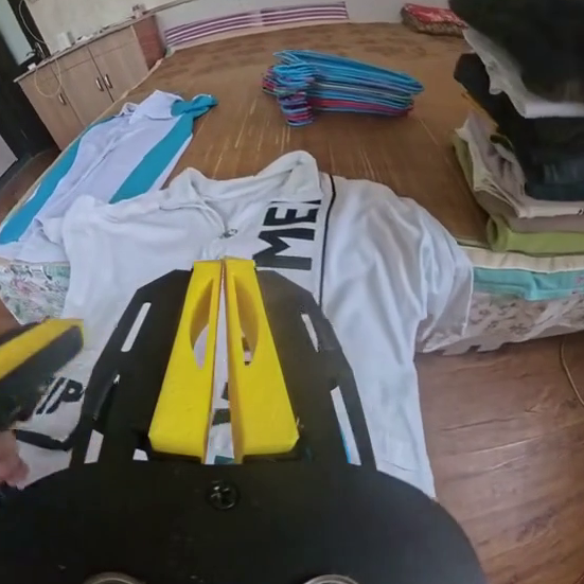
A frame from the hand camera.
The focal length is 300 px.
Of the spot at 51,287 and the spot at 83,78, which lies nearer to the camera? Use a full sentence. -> Of the two, the spot at 51,287 and the spot at 83,78, the one nearest the camera is the spot at 51,287.
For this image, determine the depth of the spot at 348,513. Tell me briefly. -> The spot at 348,513 lies at roughly 5cm from the camera.
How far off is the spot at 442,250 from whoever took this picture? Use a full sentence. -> Relative to the camera, the spot at 442,250 sits at a depth of 54cm.
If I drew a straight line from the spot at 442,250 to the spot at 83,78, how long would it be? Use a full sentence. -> The distance of the spot at 442,250 from the spot at 83,78 is about 306cm.
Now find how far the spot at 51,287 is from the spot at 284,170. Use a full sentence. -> In the real scene, the spot at 284,170 and the spot at 51,287 are separated by 77cm, point to point.
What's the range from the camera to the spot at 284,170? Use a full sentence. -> The range from the camera to the spot at 284,170 is 67cm.
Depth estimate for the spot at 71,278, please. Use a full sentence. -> The estimated depth of the spot at 71,278 from the camera is 55cm.
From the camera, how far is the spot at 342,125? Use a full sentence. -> From where the picture was taken, the spot at 342,125 is about 85cm away.
